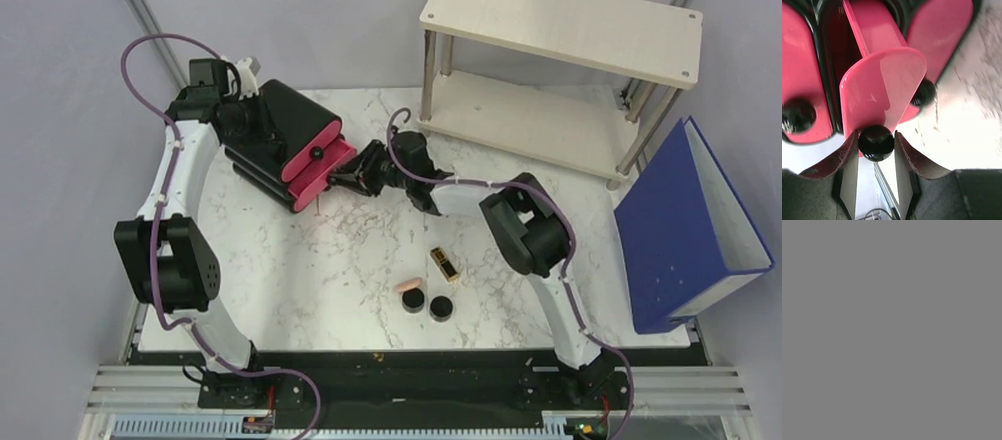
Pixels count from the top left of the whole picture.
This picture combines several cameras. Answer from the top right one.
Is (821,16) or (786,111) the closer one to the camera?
(821,16)

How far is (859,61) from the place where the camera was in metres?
0.083

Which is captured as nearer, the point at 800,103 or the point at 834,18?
the point at 834,18

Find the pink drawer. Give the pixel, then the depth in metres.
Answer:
(881, 78), 0.096 metres

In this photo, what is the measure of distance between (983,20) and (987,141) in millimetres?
98

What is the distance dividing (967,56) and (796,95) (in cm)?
15.1

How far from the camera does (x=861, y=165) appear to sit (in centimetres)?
8.1

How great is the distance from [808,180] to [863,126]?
0.370ft

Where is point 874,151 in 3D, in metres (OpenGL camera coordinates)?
(-0.013, -0.031, -0.137)

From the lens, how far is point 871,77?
94 millimetres

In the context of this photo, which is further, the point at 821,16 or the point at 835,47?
the point at 835,47

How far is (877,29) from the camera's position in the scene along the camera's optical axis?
9.5 cm

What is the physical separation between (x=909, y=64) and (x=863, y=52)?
0.080 feet

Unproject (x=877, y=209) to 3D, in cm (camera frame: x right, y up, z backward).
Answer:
(-6.6, -43.8, -78.3)

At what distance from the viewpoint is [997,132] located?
0.149 m

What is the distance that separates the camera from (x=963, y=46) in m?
0.165

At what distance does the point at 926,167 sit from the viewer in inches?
2.97

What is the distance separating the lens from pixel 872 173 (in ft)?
2.457
